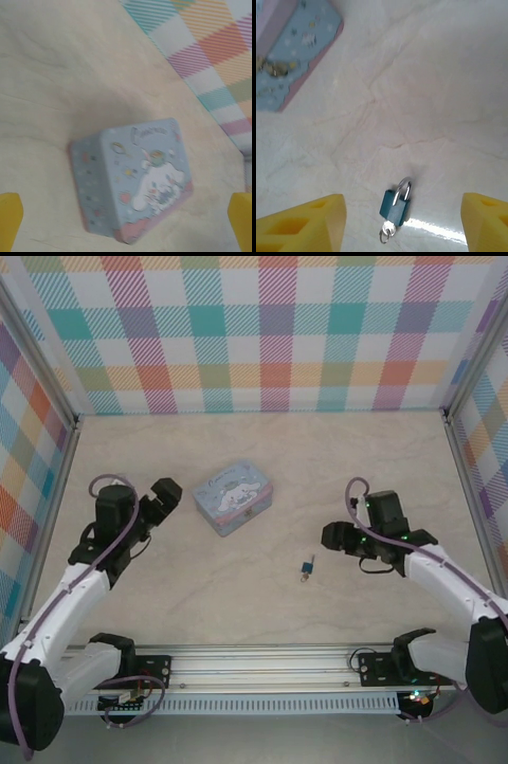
Sighting down the gripper, is the tiny blue padlock at (x=395, y=205) within 30 mm of that line?
=> no
Q: how far are the fingertips from the small silver key at (x=388, y=229)? Answer in a sentence.
=> The straight-line distance between the gripper tips and the small silver key at (x=388, y=229) is 125 mm.
Along the gripper's axis, how far is the tiny blue padlock at (x=395, y=205) ahead of the jaws? Answer in a sentence.
=> Moving straight along its axis, the tool tip reaches the level of the tiny blue padlock at (x=395, y=205) after 67 mm.
